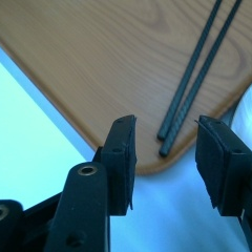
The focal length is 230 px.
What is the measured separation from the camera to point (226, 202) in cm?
7.4

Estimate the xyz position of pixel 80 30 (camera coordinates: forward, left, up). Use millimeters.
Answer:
(211, 41, 86)

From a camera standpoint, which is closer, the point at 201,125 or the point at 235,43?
the point at 201,125

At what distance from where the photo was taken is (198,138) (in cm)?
9.7

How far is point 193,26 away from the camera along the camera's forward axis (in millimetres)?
204

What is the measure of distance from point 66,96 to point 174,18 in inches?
4.83

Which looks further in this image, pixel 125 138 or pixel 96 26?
pixel 96 26

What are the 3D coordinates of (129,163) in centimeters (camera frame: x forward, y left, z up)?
(8.2, -0.2, -1.3)

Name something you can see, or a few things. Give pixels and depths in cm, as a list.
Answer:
- chopsticks (197, 85): 17.7 cm

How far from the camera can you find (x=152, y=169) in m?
0.146

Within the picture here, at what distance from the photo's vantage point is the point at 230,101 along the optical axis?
6.66 inches

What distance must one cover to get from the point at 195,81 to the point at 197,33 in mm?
53

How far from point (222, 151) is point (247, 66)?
0.141 meters

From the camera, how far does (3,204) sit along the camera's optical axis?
0.063m

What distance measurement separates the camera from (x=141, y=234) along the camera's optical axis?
139 mm

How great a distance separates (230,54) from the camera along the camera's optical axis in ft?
0.616

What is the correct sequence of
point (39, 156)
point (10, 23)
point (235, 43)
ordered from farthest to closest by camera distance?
point (10, 23)
point (235, 43)
point (39, 156)
